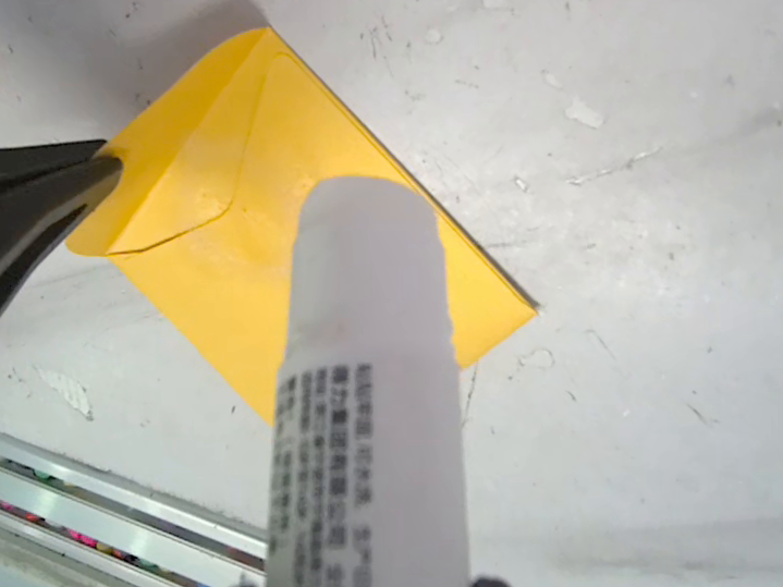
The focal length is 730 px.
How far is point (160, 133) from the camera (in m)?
0.227
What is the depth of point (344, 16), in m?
0.203
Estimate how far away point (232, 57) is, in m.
0.215
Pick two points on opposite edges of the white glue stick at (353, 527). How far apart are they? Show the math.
Physical size: about 2.3 cm
Edge pixels: (270, 527), (465, 527)
Size in the image = 465 - 270 = 195 px
